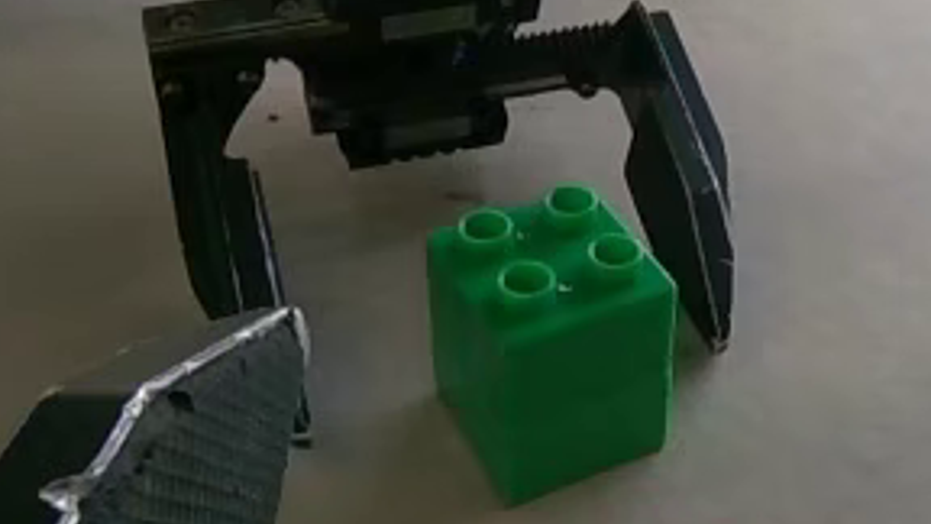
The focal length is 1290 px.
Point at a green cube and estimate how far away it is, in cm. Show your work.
Location: (547, 299)
Opposite edges: (509, 212), (605, 466)
Apparent size = √((605 − 509)² + (466 − 212)²) = 272 px
Real size ≈ 4.6 cm
Distance = focal length × real size / apparent size = 1290 × 4.6 / 272 = 21.8 cm
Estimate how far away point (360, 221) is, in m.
0.272
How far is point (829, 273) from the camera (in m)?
0.266
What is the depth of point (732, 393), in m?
0.238
